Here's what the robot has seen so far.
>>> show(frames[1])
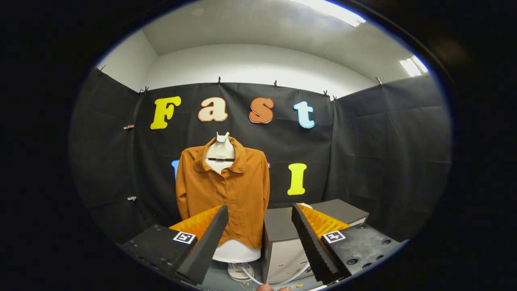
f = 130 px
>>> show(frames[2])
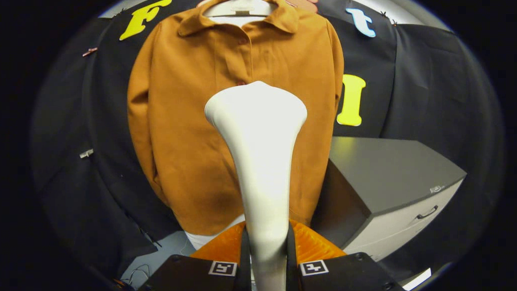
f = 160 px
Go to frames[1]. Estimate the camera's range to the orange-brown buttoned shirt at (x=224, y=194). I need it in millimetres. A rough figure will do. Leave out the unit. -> 535
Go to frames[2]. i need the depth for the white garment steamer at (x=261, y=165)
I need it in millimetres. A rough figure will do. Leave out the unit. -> 107
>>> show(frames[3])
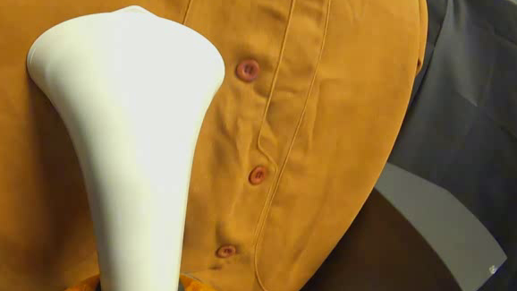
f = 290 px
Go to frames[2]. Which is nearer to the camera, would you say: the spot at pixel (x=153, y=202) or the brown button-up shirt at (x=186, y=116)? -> brown button-up shirt at (x=186, y=116)
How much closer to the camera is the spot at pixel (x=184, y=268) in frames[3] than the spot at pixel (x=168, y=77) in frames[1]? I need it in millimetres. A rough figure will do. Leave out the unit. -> 737
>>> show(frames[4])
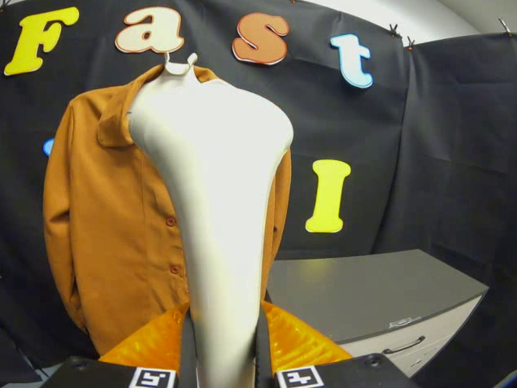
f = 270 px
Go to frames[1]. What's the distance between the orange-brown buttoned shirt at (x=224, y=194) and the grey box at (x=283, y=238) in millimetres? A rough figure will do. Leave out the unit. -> 329
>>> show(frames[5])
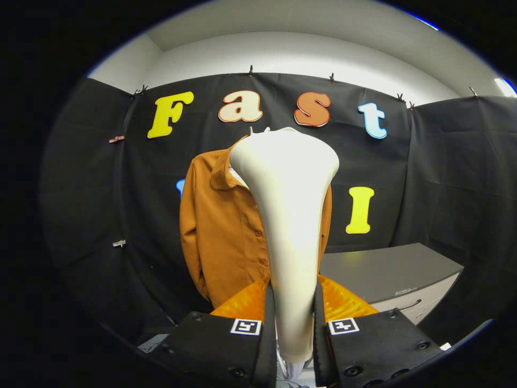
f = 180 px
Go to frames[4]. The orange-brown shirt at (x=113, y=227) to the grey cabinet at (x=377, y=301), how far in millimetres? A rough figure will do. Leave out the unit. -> 496
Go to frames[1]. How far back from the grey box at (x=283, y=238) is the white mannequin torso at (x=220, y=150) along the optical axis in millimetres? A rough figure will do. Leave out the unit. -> 178
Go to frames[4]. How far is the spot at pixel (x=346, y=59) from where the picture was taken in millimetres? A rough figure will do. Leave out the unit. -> 898
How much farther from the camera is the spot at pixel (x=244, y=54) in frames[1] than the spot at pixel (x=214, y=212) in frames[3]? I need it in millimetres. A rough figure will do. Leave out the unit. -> 921
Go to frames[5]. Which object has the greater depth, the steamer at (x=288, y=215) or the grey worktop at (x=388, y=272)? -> grey worktop
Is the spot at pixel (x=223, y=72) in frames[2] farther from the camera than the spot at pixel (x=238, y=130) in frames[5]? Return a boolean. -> False
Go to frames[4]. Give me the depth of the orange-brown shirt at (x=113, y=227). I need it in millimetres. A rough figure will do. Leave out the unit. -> 387
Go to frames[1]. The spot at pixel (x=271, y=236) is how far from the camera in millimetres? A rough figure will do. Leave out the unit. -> 419
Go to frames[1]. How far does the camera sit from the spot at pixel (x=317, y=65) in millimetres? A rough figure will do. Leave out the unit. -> 1290
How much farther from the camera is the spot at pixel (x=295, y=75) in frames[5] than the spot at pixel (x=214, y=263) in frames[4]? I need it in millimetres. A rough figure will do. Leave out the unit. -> 730
